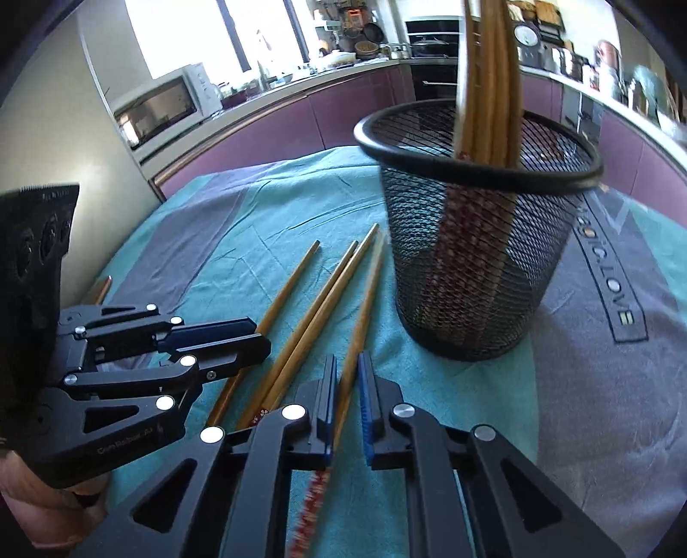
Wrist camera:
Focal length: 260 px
How far is pixel (422, 145) from me, looking through this camera?
Around 99mm.
Compute the depth of pixel (197, 321) in camera coordinates.
Around 177mm.
Measure pixel (422, 145) to pixel (425, 89), straight line.
Around 2267mm.
how about pixel (499, 385), is it farther than 50mm from the camera
Yes.
Report the depth value at pixel (484, 404).
Around 101mm.
What is the distance between the camera and pixel (348, 143)?
Around 1203mm.
Judging from the image, how far is pixel (499, 385) from pixel (484, 404)?
Around 12mm.
Pixel (203, 102) closer than pixel (425, 89)?
Yes.
